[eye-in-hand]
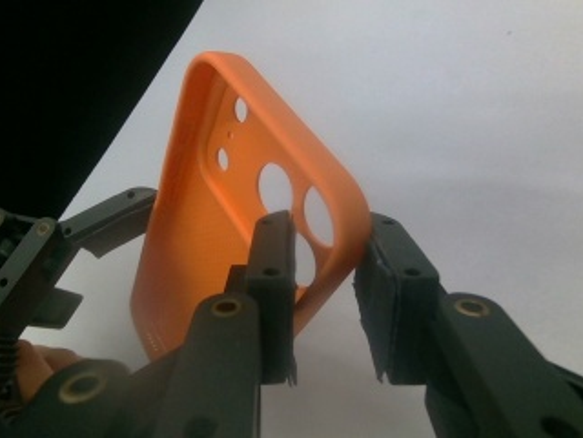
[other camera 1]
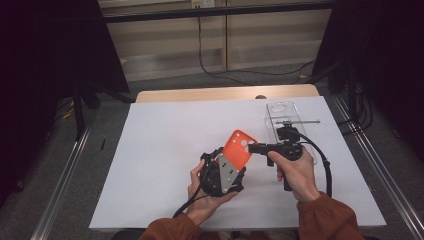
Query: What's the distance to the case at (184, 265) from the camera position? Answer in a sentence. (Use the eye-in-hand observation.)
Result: The distance from the camera to the case at (184, 265) is 16.3 cm.
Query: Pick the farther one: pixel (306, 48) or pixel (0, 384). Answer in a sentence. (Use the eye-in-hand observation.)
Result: Of pixel (306, 48) and pixel (0, 384), the one with the larger depth is pixel (306, 48).
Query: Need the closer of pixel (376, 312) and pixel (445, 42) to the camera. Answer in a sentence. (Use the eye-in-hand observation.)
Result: The nearer to the camera, of pixel (376, 312) and pixel (445, 42), is pixel (376, 312).
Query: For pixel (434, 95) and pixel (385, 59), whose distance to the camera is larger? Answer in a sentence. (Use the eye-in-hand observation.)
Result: Looking at pixel (434, 95) and pixel (385, 59), the one further back is pixel (385, 59).
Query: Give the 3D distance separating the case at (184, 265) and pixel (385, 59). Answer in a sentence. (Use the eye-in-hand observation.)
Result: The estimated distance from pixel (385, 59) to the case at (184, 265) is 24.2 cm.
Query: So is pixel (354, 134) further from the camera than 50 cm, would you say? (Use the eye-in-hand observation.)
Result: no
